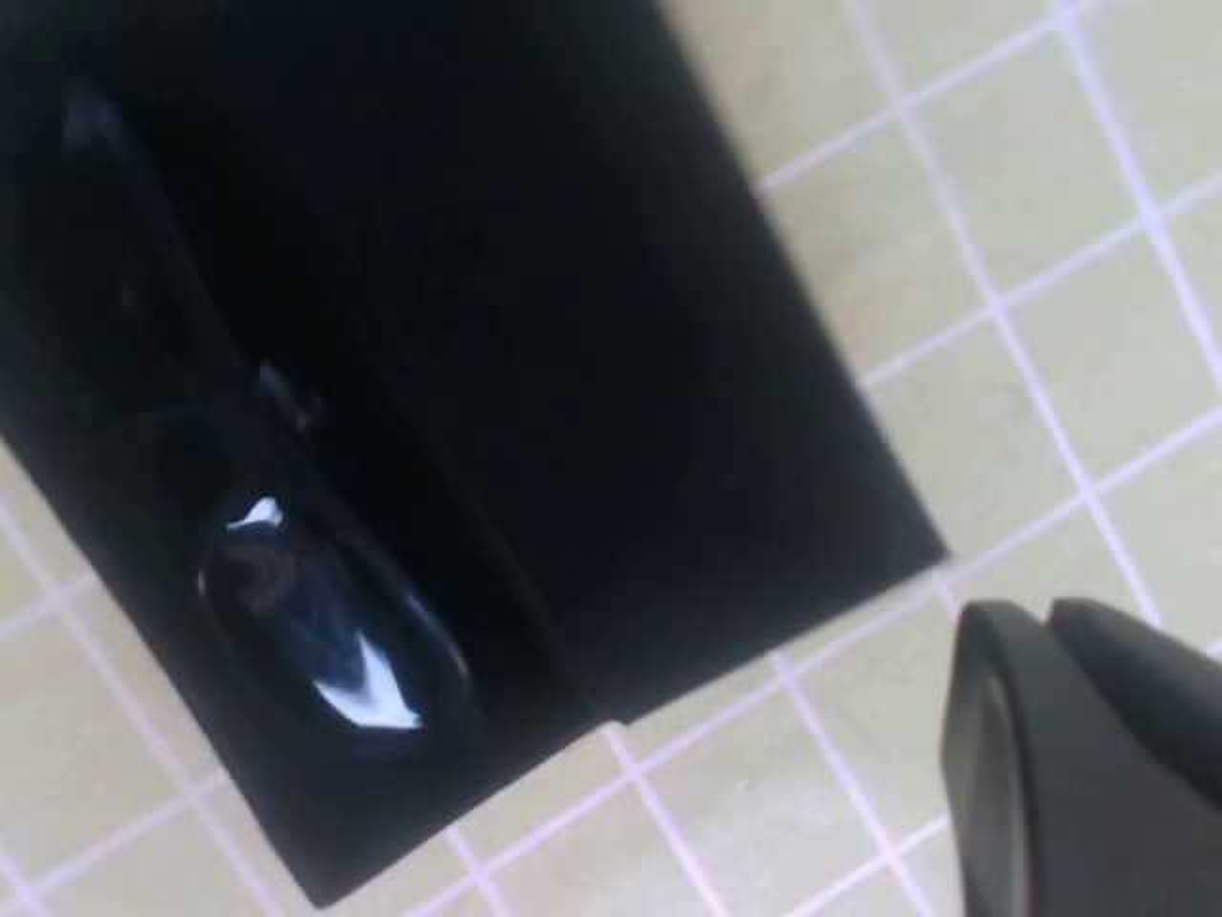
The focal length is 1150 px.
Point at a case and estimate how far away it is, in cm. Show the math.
Pixel: (631, 423)
Edges: (56, 515), (724, 137)
Apparent size = sqrt((724 - 56)^2 + (515 - 137)^2) = 768 px
Real size ≈ 12.7 cm
Depth = focal length * real size / apparent size = 1150 * 12.7 / 768 = 19.0 cm
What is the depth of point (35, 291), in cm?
18.5
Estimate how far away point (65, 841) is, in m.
0.24
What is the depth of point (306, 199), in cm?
18.2
